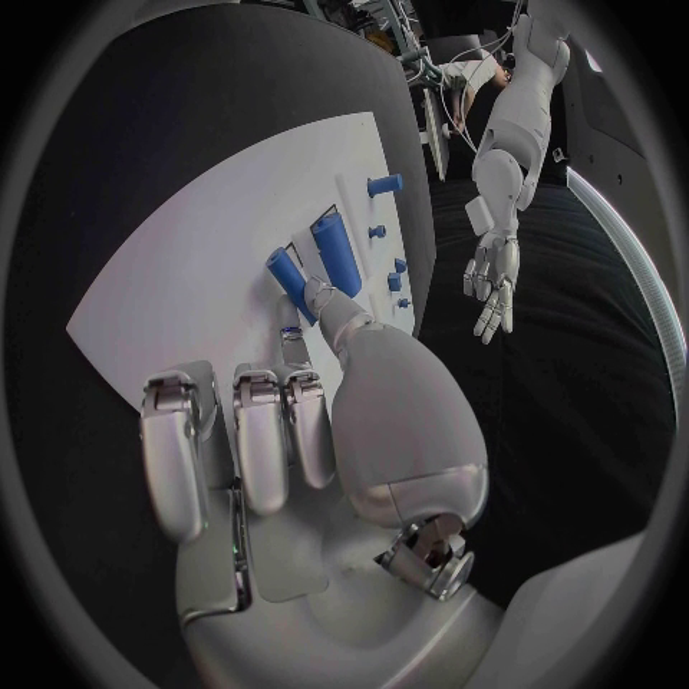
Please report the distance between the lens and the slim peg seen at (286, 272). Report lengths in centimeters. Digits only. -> 12
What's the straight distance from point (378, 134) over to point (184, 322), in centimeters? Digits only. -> 34
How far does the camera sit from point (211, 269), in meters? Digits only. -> 0.10
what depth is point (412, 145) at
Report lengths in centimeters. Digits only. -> 41
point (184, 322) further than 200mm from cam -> No
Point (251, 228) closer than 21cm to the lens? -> Yes
